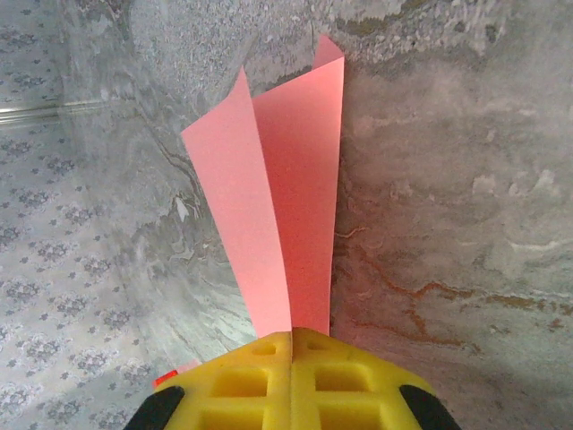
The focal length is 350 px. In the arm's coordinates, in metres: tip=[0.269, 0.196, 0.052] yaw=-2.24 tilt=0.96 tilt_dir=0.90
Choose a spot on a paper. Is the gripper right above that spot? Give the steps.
Paper: pixel (263, 151)
Where the gripper would land: (386, 294)
Offset right in the image ≈ -0.041 m
Offset up in the image ≈ 0.042 m
Image right, in the arm's axes = (cos(yaw), sin(yaw)) = (cos(-2.24), sin(-2.24)) = (-0.620, -0.784)
Image up, in the arm's axes = (-sin(yaw), cos(yaw)) = (0.784, -0.620)
Move = offset right × image right + offset up × image up = -0.041 × (-0.620, -0.784) + 0.042 × (0.784, -0.620) = (0.058, 0.006) m
New position = tip + move = (0.269, 0.196) + (0.058, 0.006) = (0.327, 0.202) m
Distance to move = √(0.058² + 0.006²) = 0.058 m
Lined up (within 0.02 m)? 0.058 ≥ 0.02, so no
